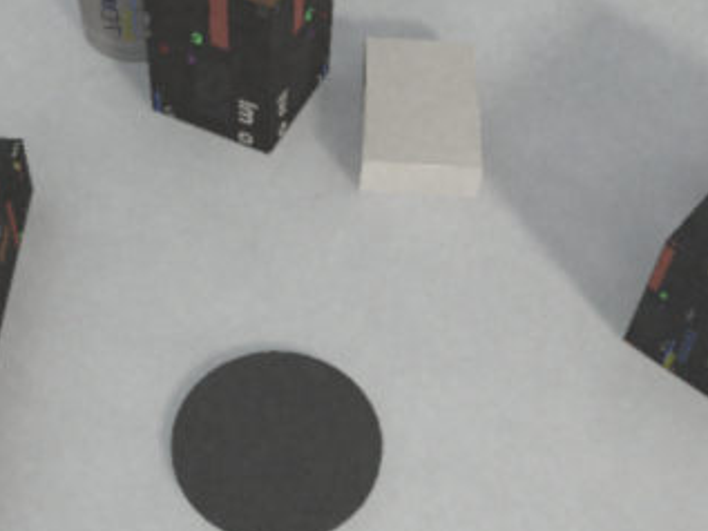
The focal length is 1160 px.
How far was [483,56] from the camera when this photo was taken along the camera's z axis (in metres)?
0.631

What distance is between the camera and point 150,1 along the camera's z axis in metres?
0.529

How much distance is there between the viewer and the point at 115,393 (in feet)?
1.600

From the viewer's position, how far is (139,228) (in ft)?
1.778

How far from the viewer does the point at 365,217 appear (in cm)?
55.6

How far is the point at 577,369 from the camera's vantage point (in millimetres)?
512

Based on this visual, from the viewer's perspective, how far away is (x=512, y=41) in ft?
2.099
